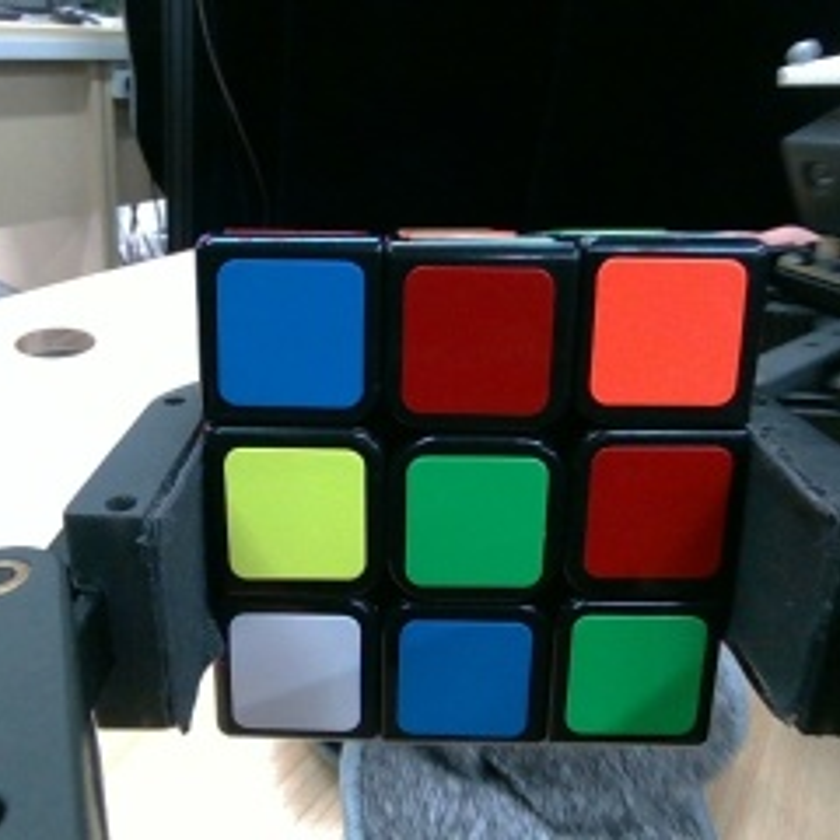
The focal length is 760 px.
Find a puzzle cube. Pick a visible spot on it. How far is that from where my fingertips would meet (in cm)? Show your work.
Where the fingertips would meet: at (446, 463), depth ≈ 11.2 cm
Puzzle cube: at (477, 502), depth ≈ 8.9 cm
Ahead = object depth - fingertip depth = 8.9 - 11.2 = -2.3 cm
Right of the fingertips ≈ 0.1 cm
Down from the fingertips ≈ 0.3 cm
Distance = √(ahead² + right² + down²) = √((-2.3)² + 0.1² + 0.3²) = 2.3 cm
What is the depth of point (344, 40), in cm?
128.7
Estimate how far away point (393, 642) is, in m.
0.093
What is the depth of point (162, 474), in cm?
8.0
